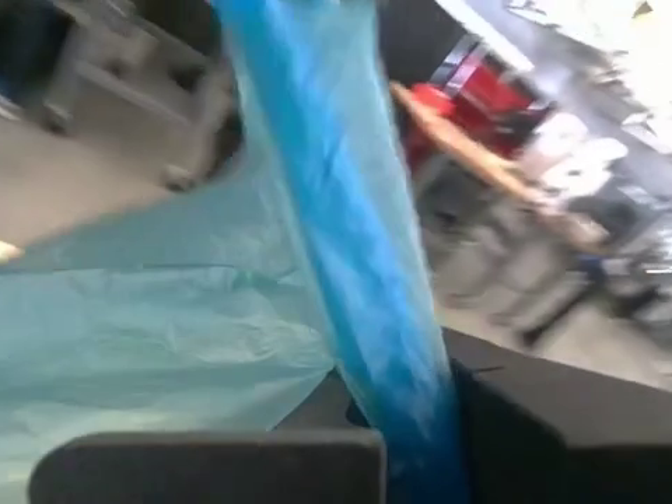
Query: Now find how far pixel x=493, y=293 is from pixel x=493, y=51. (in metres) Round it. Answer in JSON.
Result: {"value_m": 2.01}
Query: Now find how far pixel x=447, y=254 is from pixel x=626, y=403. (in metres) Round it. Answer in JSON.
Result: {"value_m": 3.64}
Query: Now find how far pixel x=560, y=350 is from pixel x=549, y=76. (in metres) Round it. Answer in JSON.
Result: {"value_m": 2.35}
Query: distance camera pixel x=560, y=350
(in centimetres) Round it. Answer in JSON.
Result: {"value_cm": 393}
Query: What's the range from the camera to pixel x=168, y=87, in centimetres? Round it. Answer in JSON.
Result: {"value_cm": 246}
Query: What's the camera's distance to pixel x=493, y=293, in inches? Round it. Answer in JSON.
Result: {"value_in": 151}
